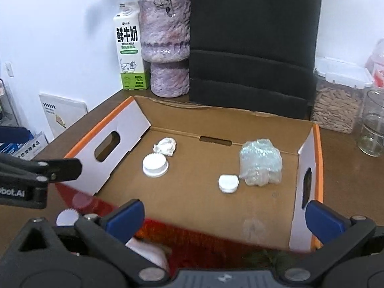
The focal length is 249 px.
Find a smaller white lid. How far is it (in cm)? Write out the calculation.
Pixel: (228, 184)
Opposite edges: (218, 184), (238, 184)
Apparent size = 238 − 218 = 20 px
Actual size ≈ 2.9 cm
Distance = focal length × actual size ÷ apparent size = 249 × 2.9 ÷ 20 = 36.1 cm
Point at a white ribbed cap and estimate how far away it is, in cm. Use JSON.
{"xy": [155, 166], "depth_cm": 36.8}
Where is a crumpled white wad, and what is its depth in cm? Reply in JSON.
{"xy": [165, 147], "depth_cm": 40.3}
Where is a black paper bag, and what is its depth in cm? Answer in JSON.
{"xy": [254, 36], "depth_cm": 43.2}
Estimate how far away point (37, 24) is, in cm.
75.6
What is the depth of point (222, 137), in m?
0.441
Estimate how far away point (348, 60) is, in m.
0.486
